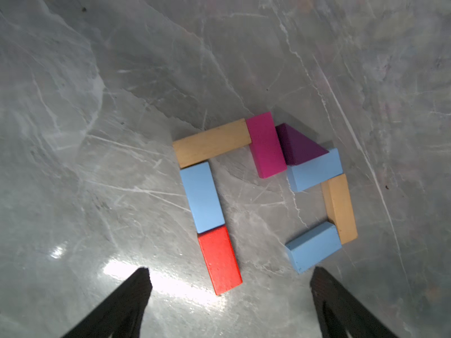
If someone at the camera is told to take the rightmost of the two, which do they pick, the loose light blue block located at (314, 246) or the wooden block located at (213, 142)?
Answer:
the loose light blue block
If your gaze crosses the photo side to side and lands on the wooden block located at (213, 142) earlier than the loose light blue block located at (314, 246), which edge is it heading toward, right or left?
Answer:
right
From the camera's view, to catch the red block located at (219, 258) before it topples sideways into the purple wedge, put the support on its left or right side?
Answer:
right
To make the centring error on the purple wedge worse, should the camera be rotated right or left?
Answer:
left
